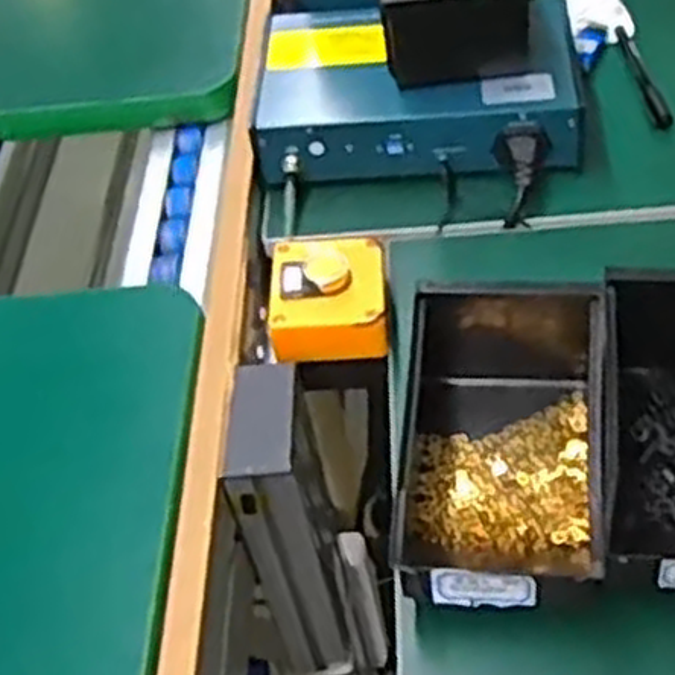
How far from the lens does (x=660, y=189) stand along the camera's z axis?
2.507ft

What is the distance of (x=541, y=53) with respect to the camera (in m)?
0.812

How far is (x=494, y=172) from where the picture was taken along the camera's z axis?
777 millimetres

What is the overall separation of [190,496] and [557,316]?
239 mm

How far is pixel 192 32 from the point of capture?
183.0cm

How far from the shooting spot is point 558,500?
1.939 ft

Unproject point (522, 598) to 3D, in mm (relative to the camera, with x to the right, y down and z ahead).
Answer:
(91, 128, 533)

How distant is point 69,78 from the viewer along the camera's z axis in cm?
179.3

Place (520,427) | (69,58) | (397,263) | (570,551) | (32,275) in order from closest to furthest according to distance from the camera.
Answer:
(570,551), (520,427), (397,263), (69,58), (32,275)

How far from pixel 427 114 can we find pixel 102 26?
1190mm

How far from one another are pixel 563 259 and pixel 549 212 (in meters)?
0.067

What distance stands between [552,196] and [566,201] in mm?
13

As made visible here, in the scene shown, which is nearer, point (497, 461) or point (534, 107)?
point (497, 461)

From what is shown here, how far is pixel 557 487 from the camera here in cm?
59.7

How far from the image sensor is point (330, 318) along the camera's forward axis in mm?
675

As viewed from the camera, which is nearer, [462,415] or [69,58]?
[462,415]

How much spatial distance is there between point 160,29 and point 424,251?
1.208 m

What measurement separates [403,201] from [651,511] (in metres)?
0.309

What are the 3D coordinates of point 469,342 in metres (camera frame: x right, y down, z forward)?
(0.082, 0.004, 0.680)

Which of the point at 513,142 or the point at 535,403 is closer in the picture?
the point at 535,403

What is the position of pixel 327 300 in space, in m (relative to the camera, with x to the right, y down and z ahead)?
(-0.005, -0.022, 0.679)

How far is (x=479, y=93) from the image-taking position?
76.9 centimetres

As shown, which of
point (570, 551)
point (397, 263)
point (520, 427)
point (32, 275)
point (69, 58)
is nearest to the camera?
point (570, 551)
